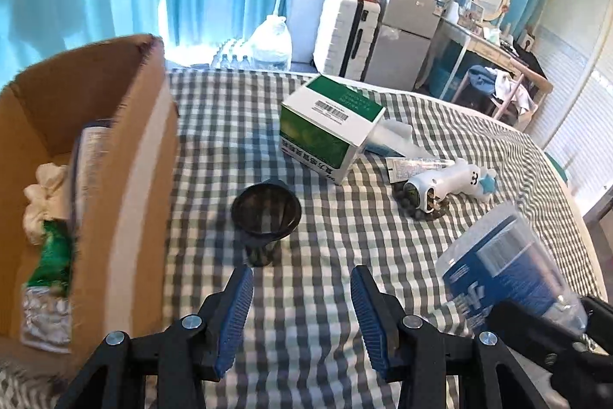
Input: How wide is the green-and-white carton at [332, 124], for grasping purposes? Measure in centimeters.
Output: about 9.2 centimeters
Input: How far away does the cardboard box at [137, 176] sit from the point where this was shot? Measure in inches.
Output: about 5.7 inches
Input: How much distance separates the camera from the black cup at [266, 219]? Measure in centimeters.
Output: about 26.9 centimeters
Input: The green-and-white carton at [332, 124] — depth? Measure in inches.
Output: about 9.8 inches
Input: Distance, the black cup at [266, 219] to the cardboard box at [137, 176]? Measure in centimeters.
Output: about 14.5 centimeters
